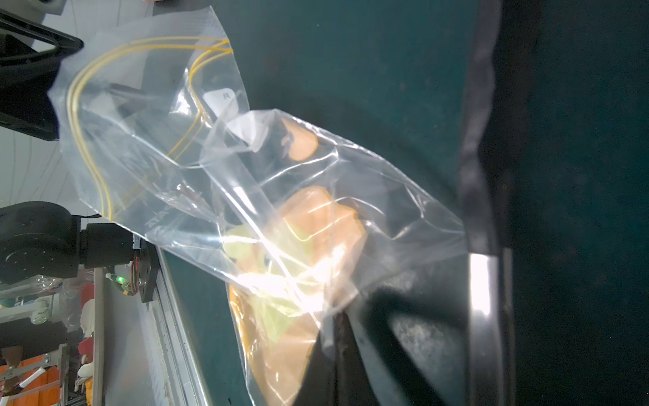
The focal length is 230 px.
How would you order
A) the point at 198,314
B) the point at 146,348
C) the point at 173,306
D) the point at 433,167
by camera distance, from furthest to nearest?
the point at 146,348, the point at 173,306, the point at 198,314, the point at 433,167

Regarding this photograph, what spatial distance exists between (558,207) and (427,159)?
0.129 ft

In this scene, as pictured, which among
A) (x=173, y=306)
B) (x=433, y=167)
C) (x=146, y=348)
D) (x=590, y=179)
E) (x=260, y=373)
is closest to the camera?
(x=590, y=179)

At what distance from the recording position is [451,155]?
0.264 feet

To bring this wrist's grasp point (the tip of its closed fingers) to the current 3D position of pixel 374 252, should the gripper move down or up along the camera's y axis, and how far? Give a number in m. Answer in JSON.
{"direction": "up", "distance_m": 0.029}

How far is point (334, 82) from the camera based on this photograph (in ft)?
0.39

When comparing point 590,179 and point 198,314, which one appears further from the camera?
point 198,314

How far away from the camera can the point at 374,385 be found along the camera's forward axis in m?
0.10

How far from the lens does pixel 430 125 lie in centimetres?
8.6

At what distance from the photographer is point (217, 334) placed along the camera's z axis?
0.641 feet

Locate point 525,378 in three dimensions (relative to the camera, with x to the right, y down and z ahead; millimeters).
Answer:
(57, 49, 67)

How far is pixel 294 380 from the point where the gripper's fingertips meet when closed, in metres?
0.05

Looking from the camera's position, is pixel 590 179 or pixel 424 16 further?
pixel 424 16

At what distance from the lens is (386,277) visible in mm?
97

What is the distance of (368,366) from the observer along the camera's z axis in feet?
0.33

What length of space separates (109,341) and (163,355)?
1.389 feet

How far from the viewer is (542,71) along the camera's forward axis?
6.6 centimetres

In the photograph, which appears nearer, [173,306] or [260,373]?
[260,373]

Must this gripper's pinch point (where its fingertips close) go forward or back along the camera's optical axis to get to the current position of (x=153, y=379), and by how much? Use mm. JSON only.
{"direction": "forward", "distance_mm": 203}

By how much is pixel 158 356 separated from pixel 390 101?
0.39m

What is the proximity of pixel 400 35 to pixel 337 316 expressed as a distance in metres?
0.11

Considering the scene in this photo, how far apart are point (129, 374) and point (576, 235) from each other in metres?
0.58

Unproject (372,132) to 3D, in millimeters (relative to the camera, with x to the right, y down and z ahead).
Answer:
(18, -28, 102)

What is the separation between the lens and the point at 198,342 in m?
0.22

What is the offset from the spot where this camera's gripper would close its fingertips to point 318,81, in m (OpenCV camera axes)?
(-0.009, -0.111, 0.031)

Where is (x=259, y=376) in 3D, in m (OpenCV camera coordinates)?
(-0.044, 0.099, 0.135)

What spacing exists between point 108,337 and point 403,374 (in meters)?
0.76
